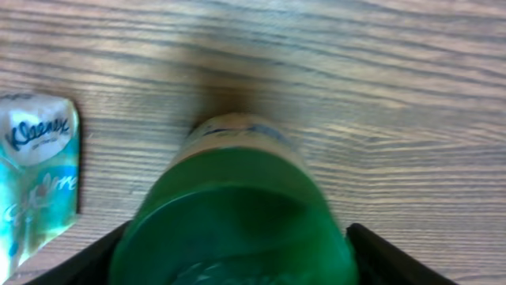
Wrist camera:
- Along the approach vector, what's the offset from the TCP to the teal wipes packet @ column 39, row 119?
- 3.0 cm
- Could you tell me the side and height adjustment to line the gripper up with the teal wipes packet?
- Left by 9.0 cm, up by 3.5 cm
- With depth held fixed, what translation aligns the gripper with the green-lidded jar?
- Left by 0.4 cm, up by 2.6 cm
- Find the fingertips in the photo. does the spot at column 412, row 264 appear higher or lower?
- Lower
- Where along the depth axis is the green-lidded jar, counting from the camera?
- 6.3 cm
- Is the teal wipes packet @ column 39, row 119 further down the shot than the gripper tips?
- No
